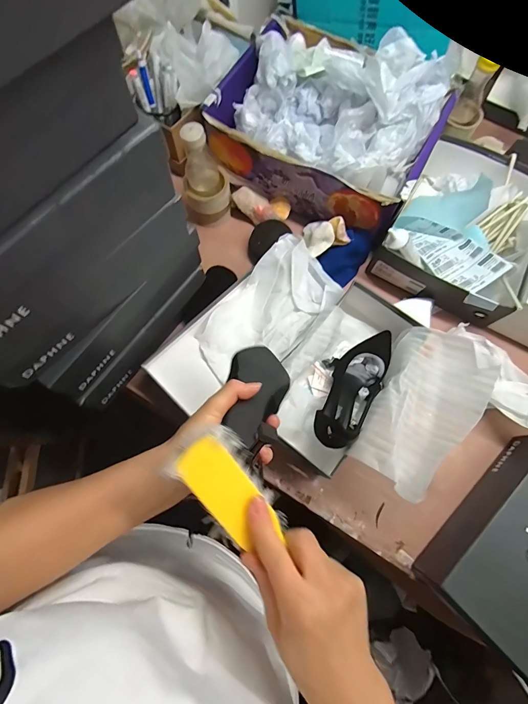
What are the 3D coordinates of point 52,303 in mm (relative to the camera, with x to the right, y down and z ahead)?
(-226, -52, 369)

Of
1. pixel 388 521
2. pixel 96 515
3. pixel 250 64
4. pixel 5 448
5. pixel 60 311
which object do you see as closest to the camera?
pixel 96 515

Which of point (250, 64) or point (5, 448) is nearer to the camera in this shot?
point (250, 64)

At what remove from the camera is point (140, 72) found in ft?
2.162

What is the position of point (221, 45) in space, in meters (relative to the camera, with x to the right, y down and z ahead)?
(-0.078, -0.564, 0.634)

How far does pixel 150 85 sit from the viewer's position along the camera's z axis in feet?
2.241

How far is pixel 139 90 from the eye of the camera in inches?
25.67

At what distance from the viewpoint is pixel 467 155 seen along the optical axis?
70.0cm

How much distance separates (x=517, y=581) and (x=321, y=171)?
68.6 centimetres

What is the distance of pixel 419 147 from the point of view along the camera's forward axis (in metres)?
0.642

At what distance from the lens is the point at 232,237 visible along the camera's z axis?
0.730 m

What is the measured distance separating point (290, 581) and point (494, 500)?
429mm

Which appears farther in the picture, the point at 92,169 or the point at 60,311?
the point at 60,311

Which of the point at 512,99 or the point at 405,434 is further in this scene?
the point at 512,99

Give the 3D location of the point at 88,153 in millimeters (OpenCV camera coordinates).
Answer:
(-153, -173, 299)

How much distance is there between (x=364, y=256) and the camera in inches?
26.74

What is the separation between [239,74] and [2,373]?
26.27 inches

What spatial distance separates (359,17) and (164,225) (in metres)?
0.598

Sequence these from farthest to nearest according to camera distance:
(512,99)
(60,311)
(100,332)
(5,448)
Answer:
1. (5,448)
2. (512,99)
3. (100,332)
4. (60,311)

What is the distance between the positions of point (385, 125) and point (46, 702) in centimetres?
76.4

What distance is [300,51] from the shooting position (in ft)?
2.307

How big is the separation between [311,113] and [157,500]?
746 millimetres

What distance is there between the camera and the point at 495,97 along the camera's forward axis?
813 millimetres
